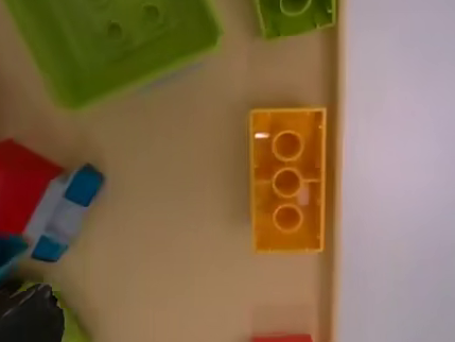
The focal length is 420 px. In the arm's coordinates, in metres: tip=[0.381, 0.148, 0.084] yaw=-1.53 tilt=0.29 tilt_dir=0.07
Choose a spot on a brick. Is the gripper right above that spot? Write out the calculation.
Brick: at (289, 181)
Going straight down, the gripper lands at: (259, 206)
Gap right in the image ≈ 0.013 m
Gap up in the image ≈ 0.010 m
Image right, in the arm's axes = (cos(yaw), sin(yaw)) = (cos(-1.53), sin(-1.53)) = (0.041, -0.999)
Image up, in the arm's axes = (-sin(yaw), cos(yaw)) = (0.999, 0.041)
Move = gap right × image right + gap up × image up = 0.013 × (0.041, -0.999) + 0.010 × (0.999, 0.041) = (0.011, -0.013) m
New position = tip + move = (0.381, 0.148) + (0.011, -0.013) = (0.392, 0.135) m
Distance to move = √(0.011² + (-0.013)²) = 0.017 m
Lined up (within 0.02 m)? 0.017 < 0.02, so yes
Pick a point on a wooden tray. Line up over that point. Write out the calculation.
Wooden tray: at (173, 240)
Going straight down, the gripper lands at: (259, 206)
Gap right in the image ≈ -0.043 m
Gap up in the image ≈ -0.024 m
Image right, in the arm's axes = (cos(yaw), sin(yaw)) = (cos(-1.53), sin(-1.53)) = (0.041, -0.999)
Image up, in the arm's axes = (-sin(yaw), cos(yaw)) = (0.999, 0.041)
Move = gap right × image right + gap up × image up = -0.043 × (0.041, -0.999) + (-0.024) × (0.999, 0.041) = (-0.026, 0.042) m
New position = tip + move = (0.381, 0.148) + (-0.026, 0.042) = (0.355, 0.190) m
Distance to move = √((-0.026)² + 0.042²) = 0.049 m
Lined up to begin with (within 0.02 m)? 0.049 ≥ 0.02, so no
